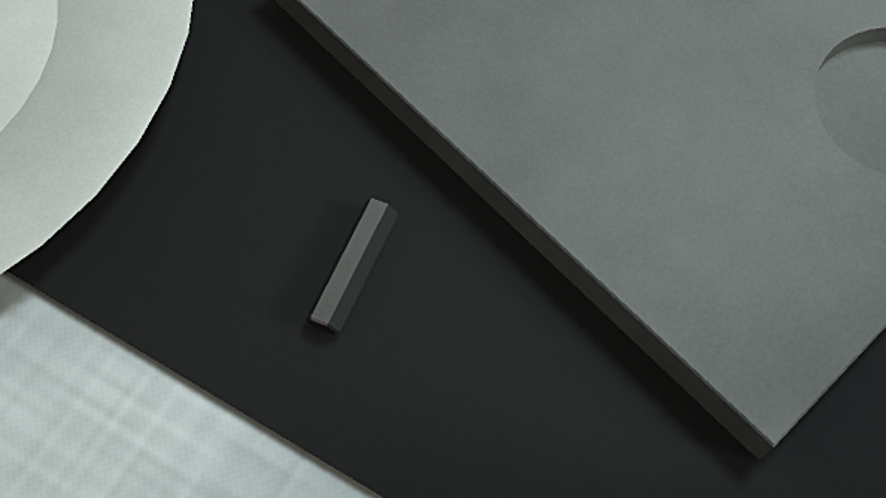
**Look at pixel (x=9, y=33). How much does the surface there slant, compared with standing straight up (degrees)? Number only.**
90

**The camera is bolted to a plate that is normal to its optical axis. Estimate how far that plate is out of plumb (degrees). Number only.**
66

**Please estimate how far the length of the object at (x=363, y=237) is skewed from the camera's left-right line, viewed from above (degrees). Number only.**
66

